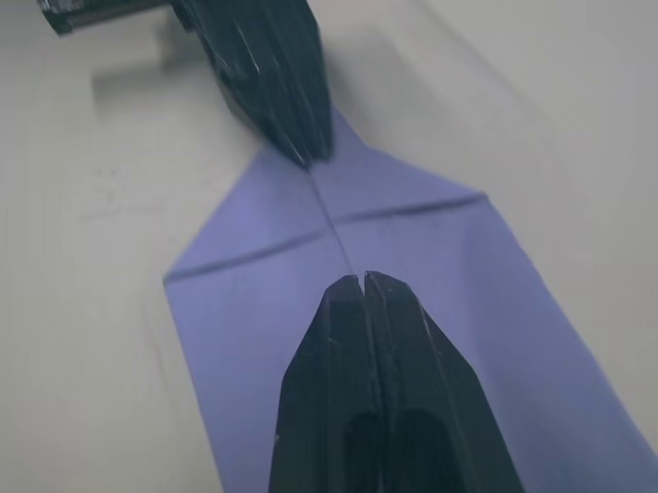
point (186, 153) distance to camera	0.13 metres
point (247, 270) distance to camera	0.11 metres
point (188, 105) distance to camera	0.14 metres
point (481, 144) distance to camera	0.14 metres
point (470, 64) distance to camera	0.17 metres
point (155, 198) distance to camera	0.12 metres
